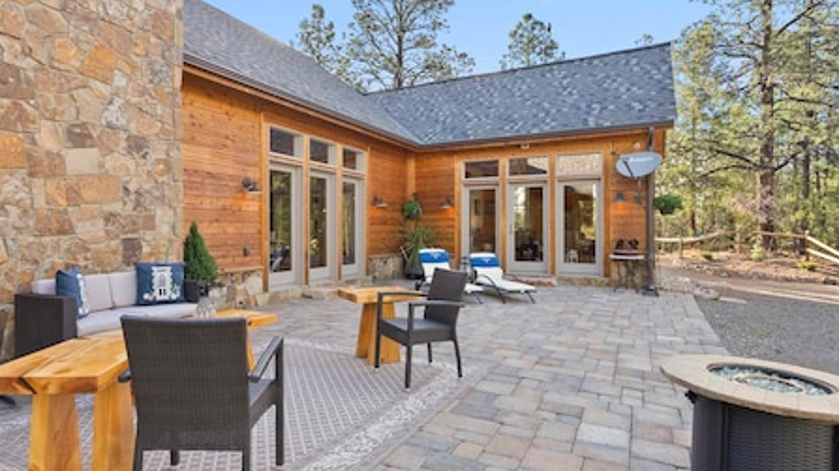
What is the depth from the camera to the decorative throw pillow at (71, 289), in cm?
393.6
